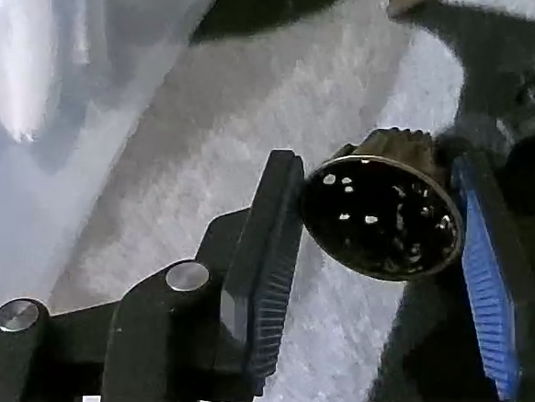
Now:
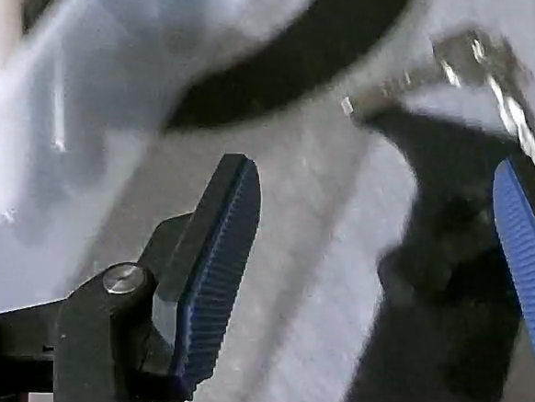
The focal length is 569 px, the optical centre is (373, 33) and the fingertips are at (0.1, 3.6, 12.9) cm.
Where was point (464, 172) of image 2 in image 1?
[512, 56]
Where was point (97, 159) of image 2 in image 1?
[123, 74]
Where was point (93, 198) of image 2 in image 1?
[119, 113]
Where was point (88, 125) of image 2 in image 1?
[112, 41]
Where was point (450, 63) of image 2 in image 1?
out of view
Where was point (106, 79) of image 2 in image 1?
out of view
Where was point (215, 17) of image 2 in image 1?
out of view
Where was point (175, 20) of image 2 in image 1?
out of view
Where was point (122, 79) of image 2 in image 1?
out of view
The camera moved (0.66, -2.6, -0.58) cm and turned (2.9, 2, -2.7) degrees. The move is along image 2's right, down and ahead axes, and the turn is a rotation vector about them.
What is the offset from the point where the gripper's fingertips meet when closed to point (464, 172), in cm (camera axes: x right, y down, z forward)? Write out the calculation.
Same point in image 1: (512, 56)
Lens distortion: small
With the camera's turn undone = (512, 56) rotated by (-2.9, -2, 2.7) degrees = (490, 91)
Shift in y = 91 - 172 = -81 px
Pixels from centre = 91 - 33 = 58 px
Depth = (focal length · move down - pixels from centre · move ahead) / shift = (569 · (-2.6) - 58 · (-0.58)) / (-81) = (-1479.4 - (-33.64)) / (-81) = -1445.76 / (-81) = 17.8 cm
Right of the camera = (x - centre x) · depth / focal length = (464 - 373) · 17.8 / 569 = 2.8 cm
Down from the camera = (y - centre y) · depth / focal length = (172 - 33) · 17.8 / 569 = 4.3 cm
From the fingertips = (right, down, depth) - fingertips = (2.8, 4.3, 17.8) - (0.1, 3.6, 12.9) = (2.7, 0.7, 4.9) cm
If I closed now, would that point be between the fingertips? no
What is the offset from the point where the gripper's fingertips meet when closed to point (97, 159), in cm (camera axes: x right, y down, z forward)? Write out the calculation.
Same point in image 1: (123, 74)
Lens distortion: too large to triangulate
Depth by eye ≈ 16.0 cm
Right of the camera ≈ -8.6 cm
Down from the camera ≈ 3.9 cm
From the fingertips = (right, down, depth) - fingertips = (-8.6, 3.9, 16.0) - (0.1, 3.6, 12.9) = (-8.7, 0.3, 3.1) cm
If I closed now, would that point be between the fingertips? no
